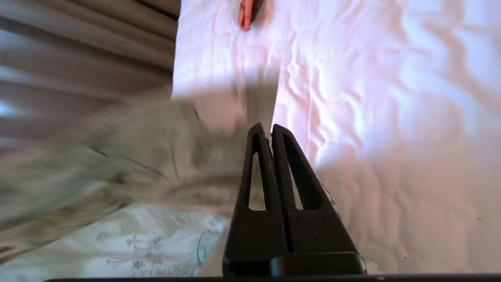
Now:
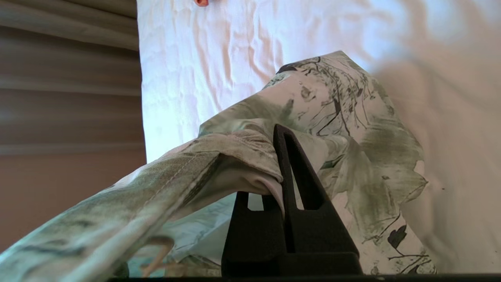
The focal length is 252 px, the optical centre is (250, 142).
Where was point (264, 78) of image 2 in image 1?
[299, 101]
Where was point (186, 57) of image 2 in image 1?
[220, 75]
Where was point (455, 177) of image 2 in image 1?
[492, 208]
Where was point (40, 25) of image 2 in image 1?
[84, 35]
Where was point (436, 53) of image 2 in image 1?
[474, 89]
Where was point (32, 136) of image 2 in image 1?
[57, 135]
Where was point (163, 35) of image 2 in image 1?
[200, 53]
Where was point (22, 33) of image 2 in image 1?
[68, 40]
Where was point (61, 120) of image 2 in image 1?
[86, 123]
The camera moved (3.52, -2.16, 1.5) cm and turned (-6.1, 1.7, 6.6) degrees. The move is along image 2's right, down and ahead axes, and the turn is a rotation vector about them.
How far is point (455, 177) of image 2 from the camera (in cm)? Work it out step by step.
In image 1: (492, 208)
Lens distortion: small
With the camera's turn undone = (492, 208) rotated by (6.1, -1.7, -6.6) degrees = (479, 152)
Shift in y = 152 - 177 = -25 px
Pixels from centre = 152 - 142 = 10 px
Depth = (focal length * move down - pixels from centre * move ahead) / shift = (252 * (-2.16) - 10 * 1.5) / (-25) = (-544.32 - 15) / (-25) = -559.32 / (-25) = 22.4 cm
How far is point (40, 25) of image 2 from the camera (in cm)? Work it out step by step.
In image 1: (84, 35)
Lens distortion: small
With the camera's turn undone = (84, 35) rotated by (6.1, -1.7, -6.6) degrees = (51, 21)
Shift in x = 51 - 40 = 11 px
Pixels from centre = 51 - 250 = -199 px
Depth = (focal length * move right - pixels from centre * move ahead) / shift = (252 * 3.52 - (-199) * 1.5) / 11 = (887.04 - (-298.5)) / 11 = 1185.54 / 11 = 107.8 cm
